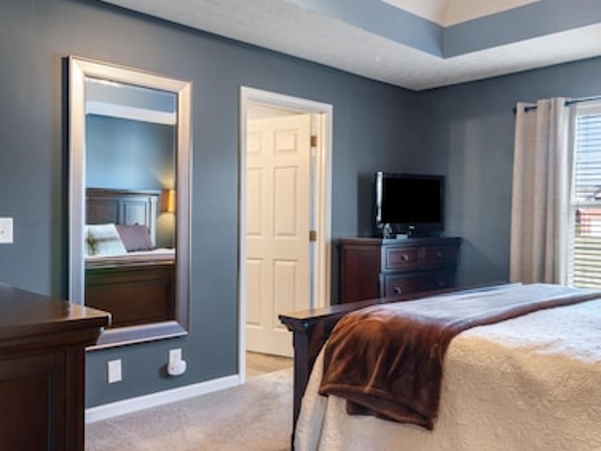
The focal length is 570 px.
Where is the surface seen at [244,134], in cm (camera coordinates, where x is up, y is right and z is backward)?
(61, -38, -378)

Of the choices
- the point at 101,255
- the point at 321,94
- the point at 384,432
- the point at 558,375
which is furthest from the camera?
the point at 321,94

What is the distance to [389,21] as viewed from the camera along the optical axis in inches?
142

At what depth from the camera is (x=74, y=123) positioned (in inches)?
115

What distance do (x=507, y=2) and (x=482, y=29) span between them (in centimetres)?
24

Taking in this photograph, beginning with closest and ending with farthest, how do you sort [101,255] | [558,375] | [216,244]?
[558,375] < [101,255] < [216,244]

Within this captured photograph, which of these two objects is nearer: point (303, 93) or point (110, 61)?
point (110, 61)

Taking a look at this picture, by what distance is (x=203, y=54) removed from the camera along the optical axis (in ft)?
11.6

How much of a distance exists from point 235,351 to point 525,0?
2966mm

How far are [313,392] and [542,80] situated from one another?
3.32 metres

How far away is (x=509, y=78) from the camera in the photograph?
14.8 ft

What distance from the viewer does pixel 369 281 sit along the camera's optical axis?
13.9 ft

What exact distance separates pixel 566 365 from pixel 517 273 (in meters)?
2.78

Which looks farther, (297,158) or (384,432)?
(297,158)

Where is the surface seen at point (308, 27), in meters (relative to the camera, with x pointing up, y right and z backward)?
(1.21, 0.05, -3.40)

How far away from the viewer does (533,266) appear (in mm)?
4294

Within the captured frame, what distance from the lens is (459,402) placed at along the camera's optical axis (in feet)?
6.29

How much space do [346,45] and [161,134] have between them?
4.55 feet

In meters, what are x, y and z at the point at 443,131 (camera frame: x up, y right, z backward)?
(0.83, 1.26, -4.96)

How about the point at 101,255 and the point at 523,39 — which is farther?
the point at 523,39

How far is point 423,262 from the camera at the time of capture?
4.51 meters

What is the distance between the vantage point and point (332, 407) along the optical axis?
7.05 feet

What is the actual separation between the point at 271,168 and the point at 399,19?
156cm
